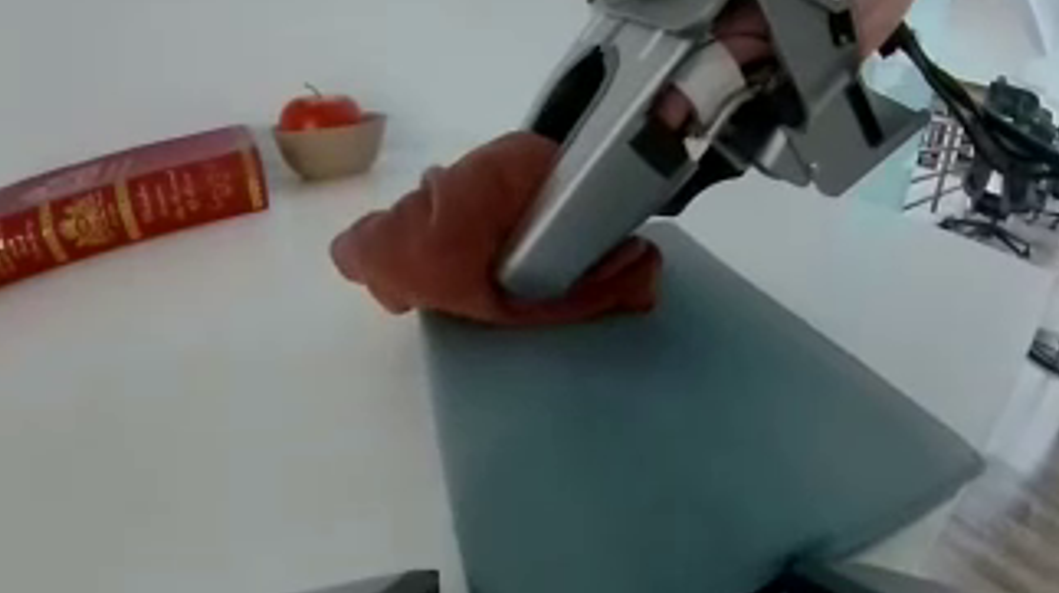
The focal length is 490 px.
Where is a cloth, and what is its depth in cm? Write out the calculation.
Pixel: (440, 234)
Edges: (495, 142), (495, 325)
Span in the image = 325 - 142 = 183 px
Actual span ≈ 6.7 cm
Distance = focal length × actual span / span in the image = 490 × 6.7 / 183 = 17.9 cm
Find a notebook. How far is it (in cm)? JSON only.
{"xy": [663, 437], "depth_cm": 13.0}
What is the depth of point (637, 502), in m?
0.116
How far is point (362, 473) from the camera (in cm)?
14.2
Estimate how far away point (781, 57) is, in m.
0.127
